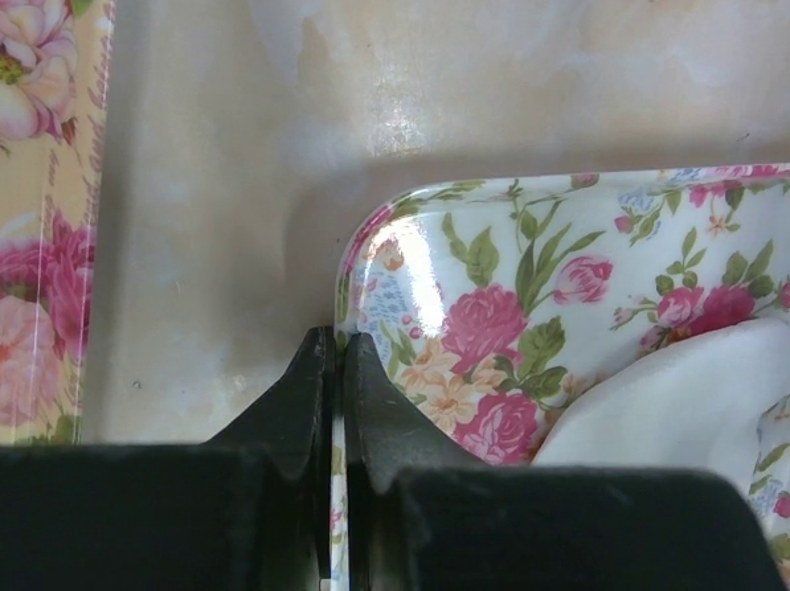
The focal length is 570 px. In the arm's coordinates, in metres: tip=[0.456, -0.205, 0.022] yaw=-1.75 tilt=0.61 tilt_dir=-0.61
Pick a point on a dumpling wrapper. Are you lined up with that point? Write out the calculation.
Dumpling wrapper: at (668, 415)
Where the gripper would land, going straight down: (334, 343)
Offset right in the picture ≈ 0.117 m
Offset up in the picture ≈ -0.042 m
Picture right, in the arm's axes = (cos(yaw), sin(yaw)) = (cos(-1.75), sin(-1.75)) = (-0.178, -0.984)
Picture up, in the arm's axes = (-sin(yaw), cos(yaw)) = (0.984, -0.178)
Move = offset right × picture right + offset up × picture up = 0.117 × (-0.178, -0.984) + (-0.042) × (0.984, -0.178) = (-0.062, -0.108) m
Goal = tip + move = (0.456, -0.205) + (-0.062, -0.108) = (0.394, -0.313) m
Distance to move = √((-0.062)² + (-0.108)²) = 0.125 m
Lined up (within 0.02 m)? 0.125 ≥ 0.02, so no
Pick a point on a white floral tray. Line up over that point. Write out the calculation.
White floral tray: at (520, 280)
Where the gripper would land, going straight down: (334, 343)
Offset right in the picture ≈ 0.055 m
Offset up in the picture ≈ 0.012 m
Picture right, in the arm's axes = (cos(yaw), sin(yaw)) = (cos(-1.75), sin(-1.75)) = (-0.178, -0.984)
Picture up, in the arm's axes = (-sin(yaw), cos(yaw)) = (0.984, -0.178)
Move = offset right × picture right + offset up × picture up = 0.055 × (-0.178, -0.984) + 0.012 × (0.984, -0.178) = (0.002, -0.056) m
Goal = tip + move = (0.456, -0.205) + (0.002, -0.056) = (0.458, -0.261) m
Distance to move = √(0.002² + (-0.056)²) = 0.056 m
Already lined up (within 0.02 m)? 0.056 ≥ 0.02, so no
